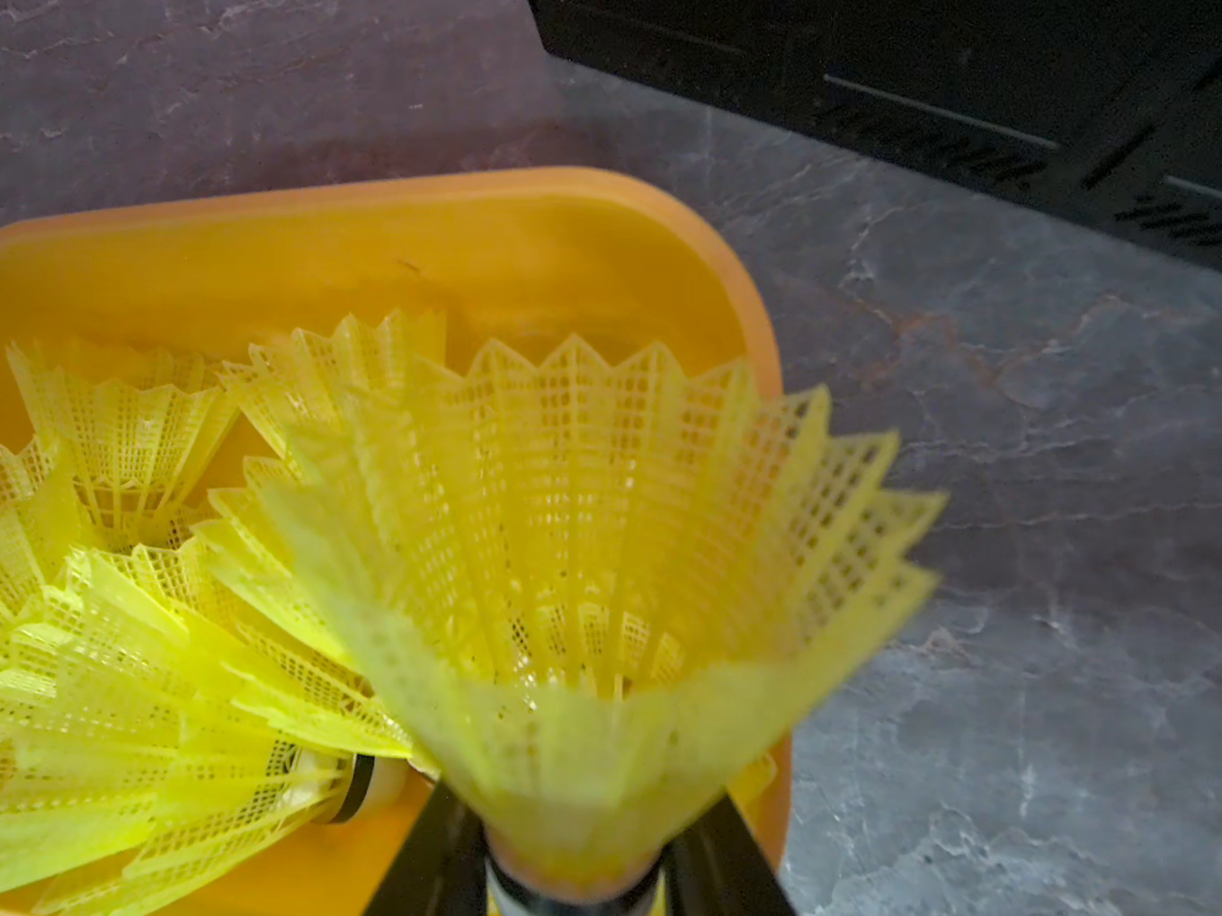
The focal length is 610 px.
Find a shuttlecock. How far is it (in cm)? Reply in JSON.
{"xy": [137, 412], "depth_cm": 17.3}
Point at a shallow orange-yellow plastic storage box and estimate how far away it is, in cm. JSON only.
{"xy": [544, 254], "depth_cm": 15.6}
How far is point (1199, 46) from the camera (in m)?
0.115
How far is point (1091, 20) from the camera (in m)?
0.120
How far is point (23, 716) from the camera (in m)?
0.147
